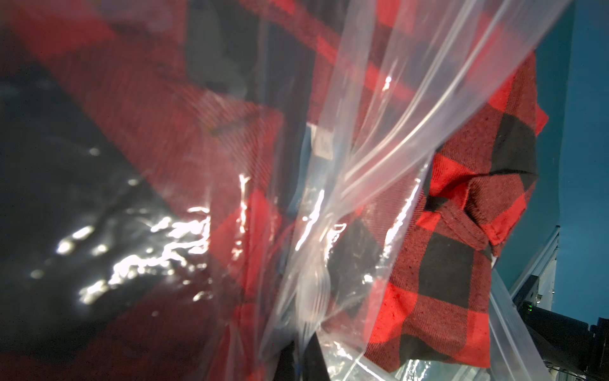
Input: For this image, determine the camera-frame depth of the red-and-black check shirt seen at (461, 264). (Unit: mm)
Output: 149 mm.
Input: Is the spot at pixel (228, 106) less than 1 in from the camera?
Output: No.
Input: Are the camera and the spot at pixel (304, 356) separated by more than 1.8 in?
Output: Yes.
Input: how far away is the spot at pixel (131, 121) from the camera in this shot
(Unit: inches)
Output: 2.1 in.
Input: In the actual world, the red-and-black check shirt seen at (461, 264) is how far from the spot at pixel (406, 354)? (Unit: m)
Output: 0.070 m.
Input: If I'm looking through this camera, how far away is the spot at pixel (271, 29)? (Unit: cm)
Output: 6.5 cm.
